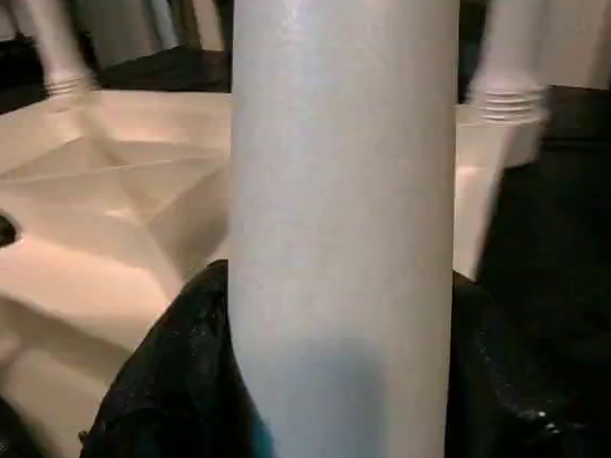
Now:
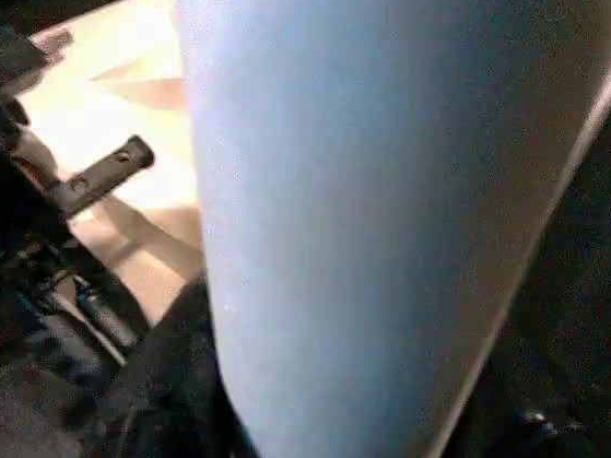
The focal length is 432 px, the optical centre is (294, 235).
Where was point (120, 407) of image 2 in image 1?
on the gripper
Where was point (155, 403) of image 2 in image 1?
on the gripper
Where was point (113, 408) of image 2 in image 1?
on the gripper
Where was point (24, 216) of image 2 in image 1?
out of view
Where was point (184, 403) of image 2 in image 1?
on the gripper
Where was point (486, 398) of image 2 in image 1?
on the gripper
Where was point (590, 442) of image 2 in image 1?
on the gripper
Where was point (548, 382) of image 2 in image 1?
on the gripper
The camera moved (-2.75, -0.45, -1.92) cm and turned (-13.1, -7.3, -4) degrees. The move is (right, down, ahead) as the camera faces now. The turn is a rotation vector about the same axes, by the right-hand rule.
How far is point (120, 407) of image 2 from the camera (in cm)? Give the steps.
In image 1: it moves with the camera, so can't triangulate
Depth by eye ≈ 6.4 cm
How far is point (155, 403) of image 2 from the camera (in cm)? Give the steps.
In image 1: it moves with the camera, so can't triangulate
Depth by eye ≈ 6.4 cm
